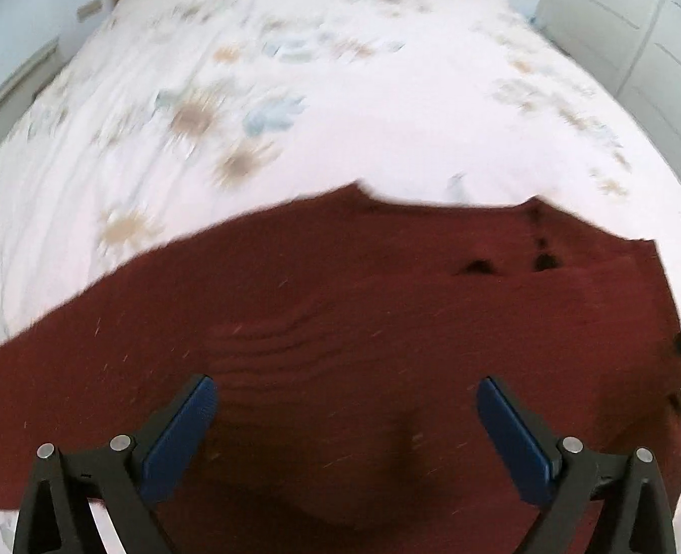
From the viewpoint of this photo, the spot at pixel (495, 524) is 12.1cm away.
The Euclidean distance from the spot at pixel (396, 320) to the spot at pixel (453, 346) measures 3.8cm.
Of the spot at pixel (266, 158) and the dark red knitted sweater @ (392, 330), the one nearer the lens is the dark red knitted sweater @ (392, 330).
The range from the camera to the spot at pixel (405, 56) is 37.2cm.
Comparing how far the spot at pixel (453, 346) and the spot at pixel (524, 55) are from the camera, the nearer is the spot at pixel (453, 346).
